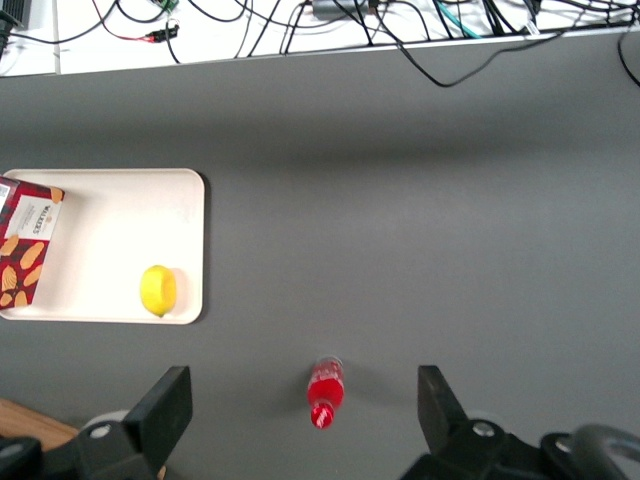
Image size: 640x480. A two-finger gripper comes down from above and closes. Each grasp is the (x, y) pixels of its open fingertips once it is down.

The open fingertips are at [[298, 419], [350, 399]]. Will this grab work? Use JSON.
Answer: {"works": true}

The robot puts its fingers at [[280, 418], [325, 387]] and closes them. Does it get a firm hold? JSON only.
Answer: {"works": false, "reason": "slips"}

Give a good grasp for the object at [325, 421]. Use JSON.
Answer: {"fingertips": [[305, 401], [344, 412]]}

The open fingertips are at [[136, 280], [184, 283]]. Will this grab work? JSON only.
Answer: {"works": true}

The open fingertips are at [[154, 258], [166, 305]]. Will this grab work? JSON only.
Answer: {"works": false, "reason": "finger_hits_object"}

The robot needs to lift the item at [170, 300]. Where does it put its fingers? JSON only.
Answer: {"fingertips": [[141, 273], [181, 305]]}

